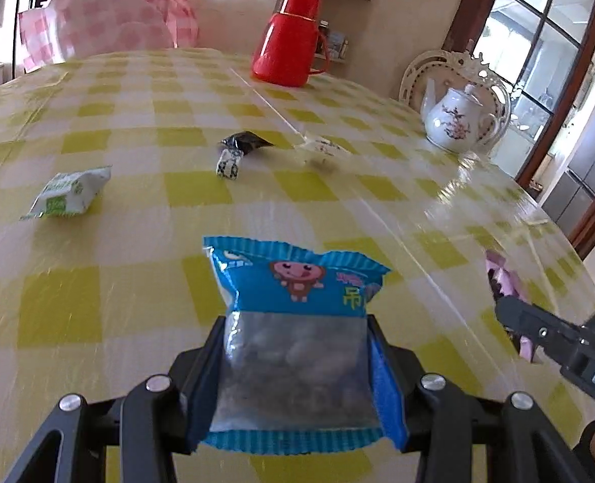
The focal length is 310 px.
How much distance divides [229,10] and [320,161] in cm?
117.3

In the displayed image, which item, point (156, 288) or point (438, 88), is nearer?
point (156, 288)

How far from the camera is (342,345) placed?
0.10m

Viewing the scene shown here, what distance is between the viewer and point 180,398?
0.229ft

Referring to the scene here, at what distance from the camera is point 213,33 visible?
1.14m

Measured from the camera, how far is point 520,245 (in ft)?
1.31

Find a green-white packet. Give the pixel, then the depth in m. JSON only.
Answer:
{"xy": [68, 191], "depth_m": 0.174}

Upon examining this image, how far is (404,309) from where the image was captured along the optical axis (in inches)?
8.91

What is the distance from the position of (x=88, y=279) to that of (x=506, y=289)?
26.3 centimetres

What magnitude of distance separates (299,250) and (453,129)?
631 millimetres

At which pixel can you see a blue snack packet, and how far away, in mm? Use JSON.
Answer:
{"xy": [295, 318], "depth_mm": 101}

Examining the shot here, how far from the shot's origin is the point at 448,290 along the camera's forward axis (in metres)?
0.26

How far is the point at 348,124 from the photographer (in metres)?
0.55

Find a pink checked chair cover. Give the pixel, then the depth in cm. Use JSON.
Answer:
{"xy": [106, 24], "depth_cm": 76.9}

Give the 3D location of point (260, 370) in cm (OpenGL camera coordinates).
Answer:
(-1.1, -4.0, -9.0)

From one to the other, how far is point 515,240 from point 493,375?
0.991 feet

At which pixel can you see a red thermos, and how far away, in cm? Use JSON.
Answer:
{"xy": [291, 44], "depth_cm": 59.9}

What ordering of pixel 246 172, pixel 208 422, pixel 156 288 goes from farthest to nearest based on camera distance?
pixel 246 172
pixel 156 288
pixel 208 422

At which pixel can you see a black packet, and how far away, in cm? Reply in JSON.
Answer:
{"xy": [245, 141], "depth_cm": 32.8}

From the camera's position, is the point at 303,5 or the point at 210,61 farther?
the point at 210,61

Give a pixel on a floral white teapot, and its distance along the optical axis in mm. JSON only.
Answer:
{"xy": [458, 120], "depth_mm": 582}

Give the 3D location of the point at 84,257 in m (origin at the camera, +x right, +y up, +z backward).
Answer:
(-0.143, -0.010, -0.174)

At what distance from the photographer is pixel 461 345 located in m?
0.21
